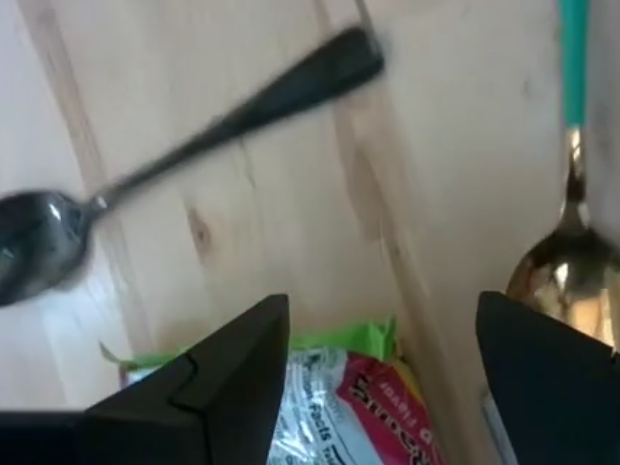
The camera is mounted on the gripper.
nearest pick (the silver spoon located at x=7, y=247, the teal handle located at x=584, y=275)	The teal handle
the surface at x=442, y=65 camera distance	14 centimetres
greater camera distance (the surface at x=211, y=185, the label located at x=338, y=400)	The surface at x=211, y=185
the teal handle located at x=584, y=275 distance from the label located at x=338, y=400	7 centimetres
the surface at x=263, y=289 depth estimate	17 centimetres
measured depth of the surface at x=334, y=396	12 centimetres
depth to the surface at x=41, y=18	20 centimetres
d_depth(the surface at x=431, y=136, the surface at x=372, y=441)	2 centimetres
